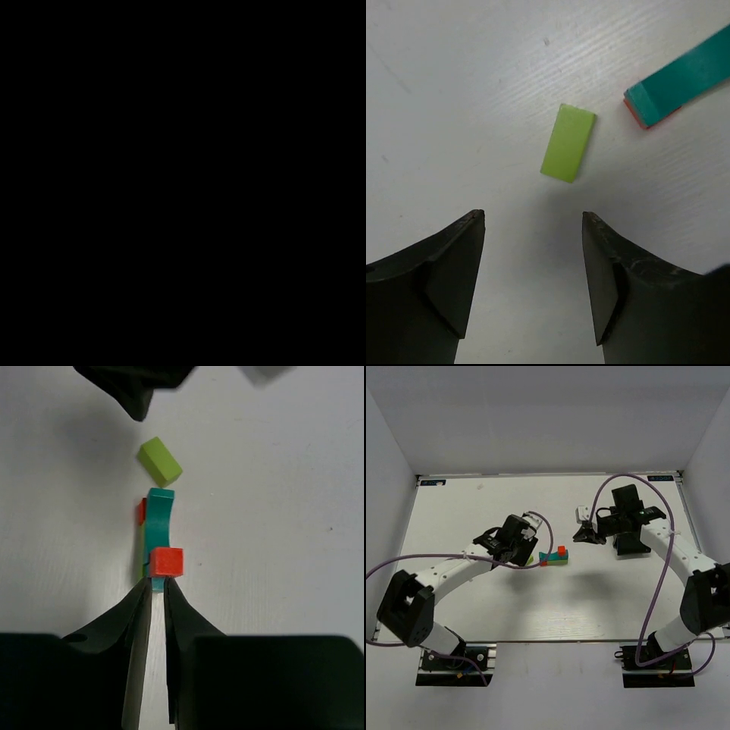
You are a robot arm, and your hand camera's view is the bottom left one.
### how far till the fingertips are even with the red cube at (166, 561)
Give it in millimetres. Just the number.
75

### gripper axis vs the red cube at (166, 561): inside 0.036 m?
no

